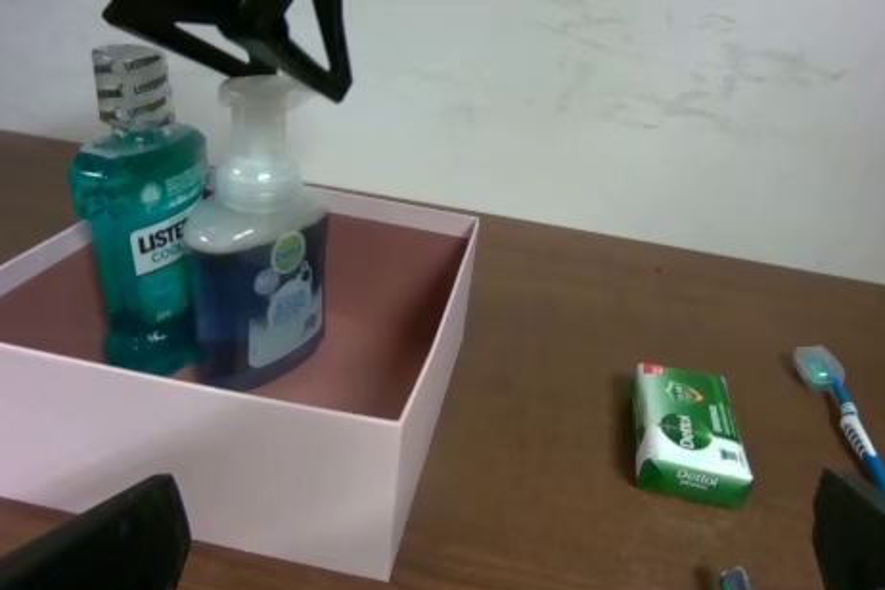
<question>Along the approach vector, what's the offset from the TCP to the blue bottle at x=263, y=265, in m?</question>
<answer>0.22 meters</answer>
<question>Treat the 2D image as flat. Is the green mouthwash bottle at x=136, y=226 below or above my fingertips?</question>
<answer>Above</answer>
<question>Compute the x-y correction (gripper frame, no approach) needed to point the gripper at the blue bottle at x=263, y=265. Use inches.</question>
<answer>5 inches left; 2 inches down</answer>
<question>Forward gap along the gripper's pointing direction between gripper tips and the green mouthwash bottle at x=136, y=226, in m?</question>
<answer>0.21 meters</answer>
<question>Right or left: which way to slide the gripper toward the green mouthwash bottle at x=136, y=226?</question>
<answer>Left</answer>
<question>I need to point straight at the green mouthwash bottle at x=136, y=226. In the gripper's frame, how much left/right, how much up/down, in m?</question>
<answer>0.17 meters left; 0.03 meters down</answer>
